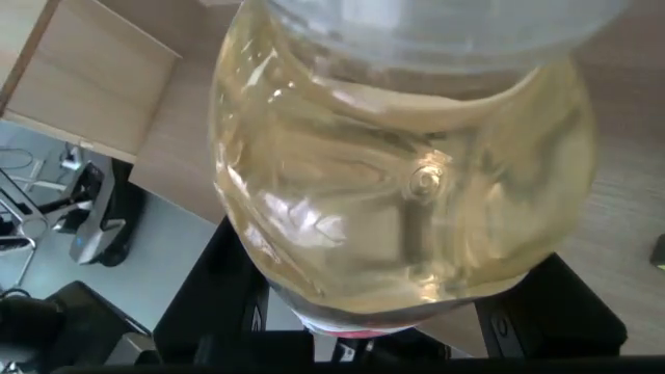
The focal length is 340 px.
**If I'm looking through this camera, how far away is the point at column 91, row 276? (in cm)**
189.7 centimeters

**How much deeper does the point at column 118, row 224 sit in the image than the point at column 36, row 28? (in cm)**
110.6 centimeters

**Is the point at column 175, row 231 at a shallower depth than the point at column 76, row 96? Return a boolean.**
false

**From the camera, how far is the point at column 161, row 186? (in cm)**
72.5 centimeters

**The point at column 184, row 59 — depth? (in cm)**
83.0 centimeters

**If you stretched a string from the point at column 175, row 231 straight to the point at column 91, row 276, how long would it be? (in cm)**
67.3 centimeters

